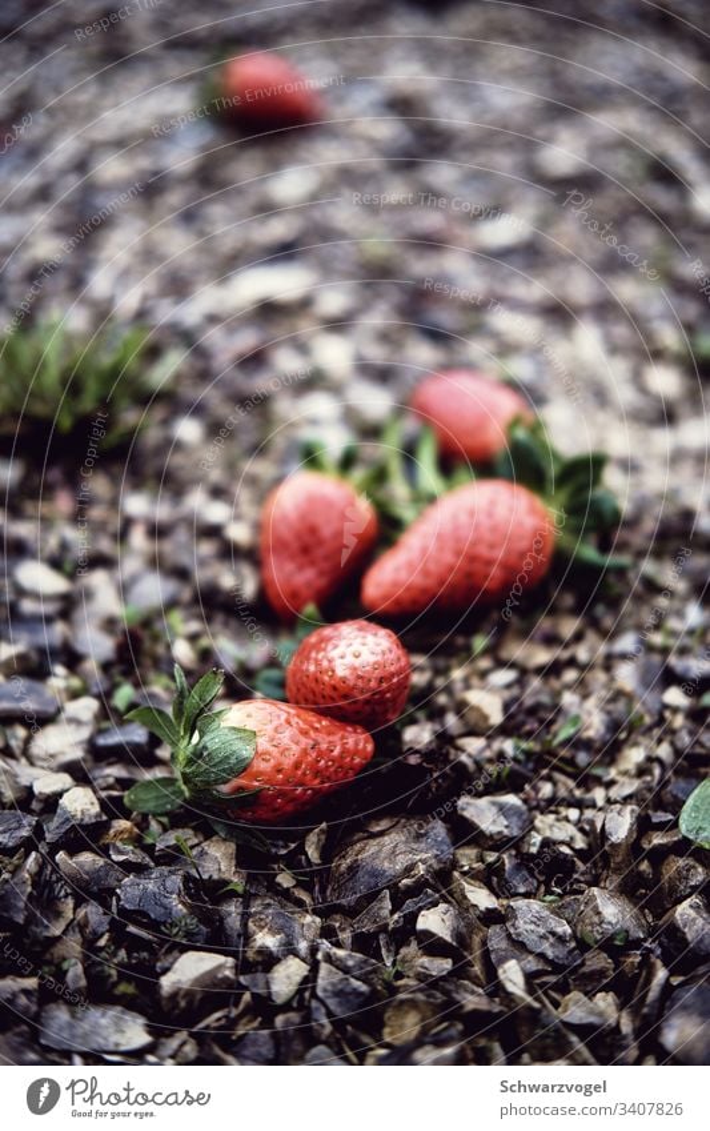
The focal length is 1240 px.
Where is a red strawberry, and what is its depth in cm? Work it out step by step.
Pixel: (464, 552)
Endpoints: (362, 598), (549, 512)
Size in pixels = √((549 − 362)² + (598 − 512)²) = 206 px
Actual size ≈ 4.8 cm
Depth = focal length × actual size ÷ size in pixels = 1240 × 4.8 ÷ 206 = 28.9 cm
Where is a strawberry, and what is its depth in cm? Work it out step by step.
Pixel: (247, 755)
Endpoints: (129, 716), (369, 758)
Size in pixels = √((369 − 129)² + (758 − 716)²) = 244 px
Actual size ≈ 5.0 cm
Depth = focal length × actual size ÷ size in pixels = 1240 × 5.0 ÷ 244 = 25.4 cm
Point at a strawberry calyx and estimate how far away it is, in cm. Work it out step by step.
Pixel: (565, 493)
Endpoints: (512, 422), (622, 568)
Size in pixels = √((622 − 512)² + (568 − 422)²) = 183 px
Actual size ≈ 4.5 cm
Depth = focal length × actual size ÷ size in pixels = 1240 × 4.5 ÷ 183 = 30.5 cm
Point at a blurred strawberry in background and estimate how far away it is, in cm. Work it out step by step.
Pixel: (267, 92)
Endpoints: (219, 79), (323, 108)
Size in pixels = √((323 − 219)² + (108 − 79)²) = 108 px
Actual size ≈ 3.5 cm
Depth = focal length × actual size ÷ size in pixels = 1240 × 3.5 ÷ 108 = 40.2 cm
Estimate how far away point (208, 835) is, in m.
0.260
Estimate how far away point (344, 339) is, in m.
0.358
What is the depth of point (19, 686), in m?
0.283
